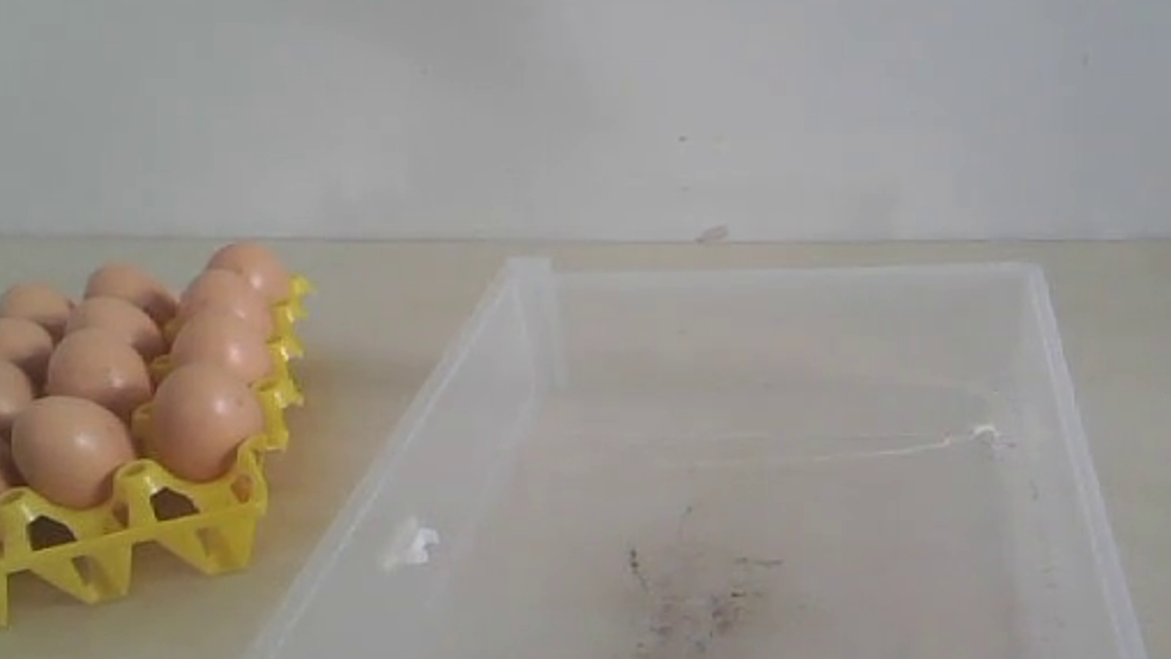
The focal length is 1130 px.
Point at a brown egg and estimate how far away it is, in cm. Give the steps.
Position in the image: (201, 418)
Edges: (161, 461), (238, 379)
Apparent span = √((238 − 161)² + (461 − 379)²) = 112 px
True span ≈ 4.6 cm
Depth = focal length × true span / apparent span = 1130 × 4.6 / 112 = 46.4 cm
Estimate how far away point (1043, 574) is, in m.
0.411
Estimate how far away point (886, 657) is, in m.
0.383
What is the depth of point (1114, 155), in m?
0.610
